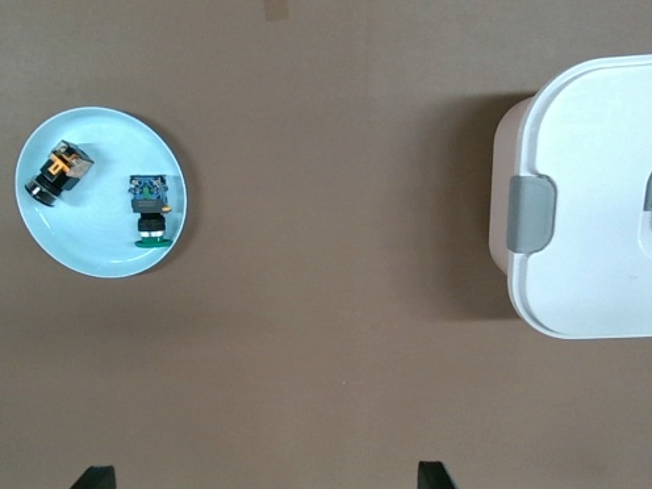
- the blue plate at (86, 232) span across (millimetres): 185
